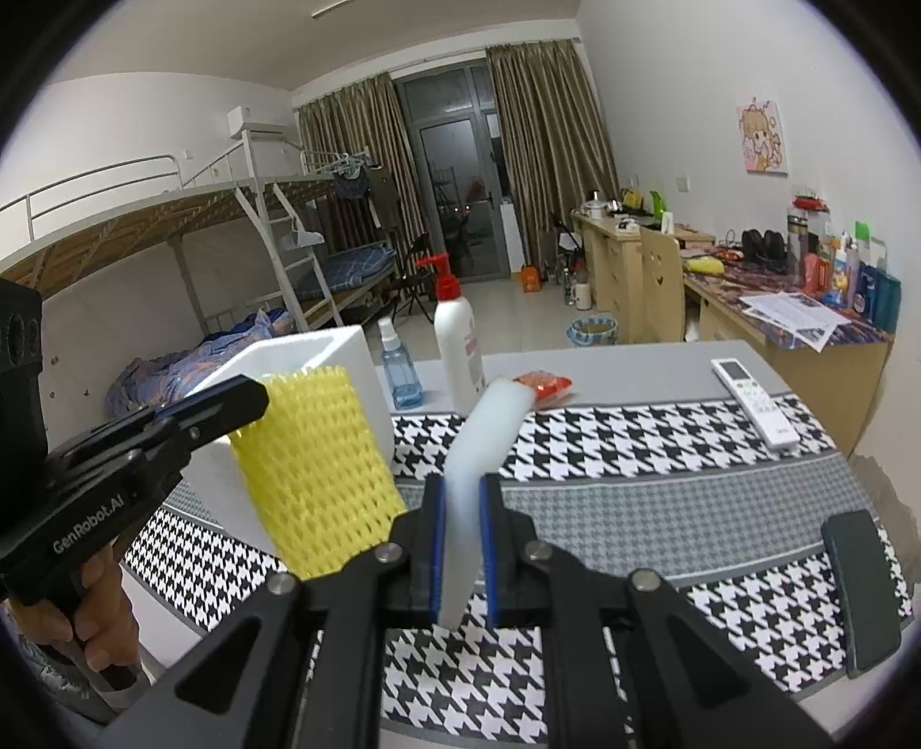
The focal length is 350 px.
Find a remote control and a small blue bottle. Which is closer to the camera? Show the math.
Remote control: at (756, 409), depth ≈ 30.6 cm
Small blue bottle: at (407, 391), depth ≈ 48.7 cm
Depths: 30.6 < 48.7
Closer to the camera: remote control
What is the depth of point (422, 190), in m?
3.461
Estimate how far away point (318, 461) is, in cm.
15.3
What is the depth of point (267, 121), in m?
2.545
